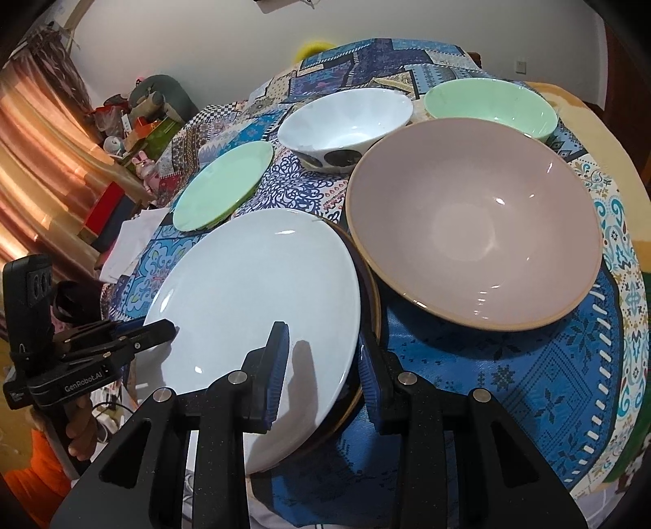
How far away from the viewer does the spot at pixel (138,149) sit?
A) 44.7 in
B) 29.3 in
A)
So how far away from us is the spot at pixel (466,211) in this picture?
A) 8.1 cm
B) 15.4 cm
B)
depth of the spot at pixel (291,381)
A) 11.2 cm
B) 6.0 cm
A)
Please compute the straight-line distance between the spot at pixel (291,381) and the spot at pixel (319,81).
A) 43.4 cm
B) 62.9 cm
B)
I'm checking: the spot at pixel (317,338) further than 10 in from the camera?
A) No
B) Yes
A)
